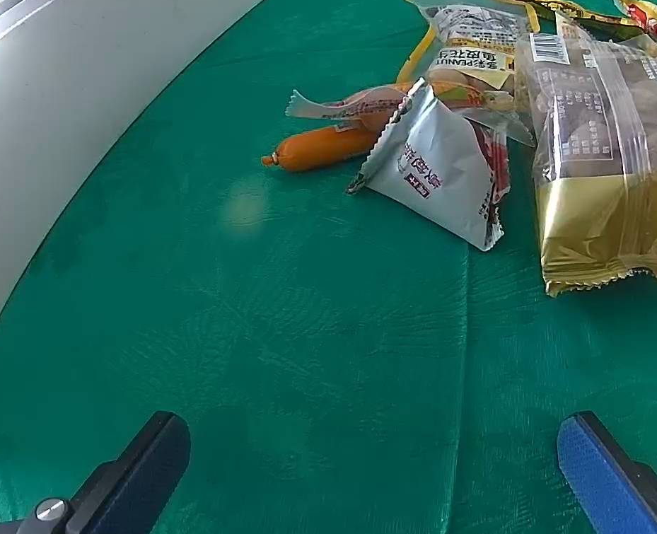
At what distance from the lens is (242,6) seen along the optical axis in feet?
1.100

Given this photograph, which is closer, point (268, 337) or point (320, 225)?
point (268, 337)

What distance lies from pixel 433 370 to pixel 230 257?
0.280 ft

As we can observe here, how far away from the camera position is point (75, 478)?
0.115m

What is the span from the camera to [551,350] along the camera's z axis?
11.7cm

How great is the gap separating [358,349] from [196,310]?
60mm

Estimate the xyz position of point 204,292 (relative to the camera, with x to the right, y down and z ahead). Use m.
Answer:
(-0.045, 0.009, 0.153)

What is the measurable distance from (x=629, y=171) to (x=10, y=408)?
23.5 centimetres

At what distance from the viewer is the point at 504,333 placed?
0.124 m

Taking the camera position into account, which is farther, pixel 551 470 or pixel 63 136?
pixel 63 136

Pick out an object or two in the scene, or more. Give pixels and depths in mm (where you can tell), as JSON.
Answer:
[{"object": "gold-based clear pack", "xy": [620, 172]}, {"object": "shiny green bedspread", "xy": [295, 341], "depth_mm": 135}, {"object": "orange sausage", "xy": [320, 148], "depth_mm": 176}]

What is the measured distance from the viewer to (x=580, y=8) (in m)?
0.253

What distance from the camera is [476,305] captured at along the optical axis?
0.131m

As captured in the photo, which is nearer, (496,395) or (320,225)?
(496,395)

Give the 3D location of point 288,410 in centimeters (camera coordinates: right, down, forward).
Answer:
(-1.2, 4.1, 12.1)

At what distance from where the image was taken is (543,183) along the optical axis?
12.2 cm

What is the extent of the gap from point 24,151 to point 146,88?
10.0cm

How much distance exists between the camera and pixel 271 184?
0.184 metres
